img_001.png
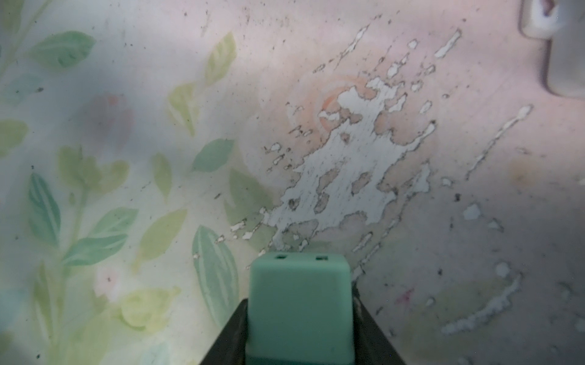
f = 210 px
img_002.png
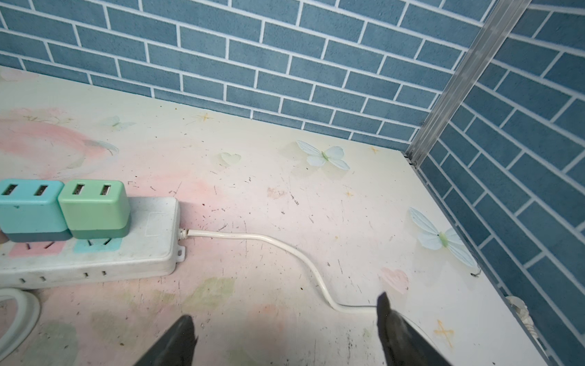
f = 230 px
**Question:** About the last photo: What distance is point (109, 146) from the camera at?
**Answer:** Estimated at 0.344 metres.

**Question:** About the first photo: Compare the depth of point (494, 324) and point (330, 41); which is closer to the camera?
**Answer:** Point (494, 324) sits closer.

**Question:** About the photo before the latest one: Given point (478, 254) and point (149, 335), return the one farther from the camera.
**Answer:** Point (149, 335) is the farther one.

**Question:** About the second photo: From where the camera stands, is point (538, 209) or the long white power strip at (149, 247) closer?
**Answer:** The long white power strip at (149, 247) is closest.

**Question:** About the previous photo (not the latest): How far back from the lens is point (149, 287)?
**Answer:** About 0.117 metres from the camera.

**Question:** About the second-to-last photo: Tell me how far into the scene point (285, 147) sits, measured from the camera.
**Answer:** Roughly 0.111 metres from the viewpoint.

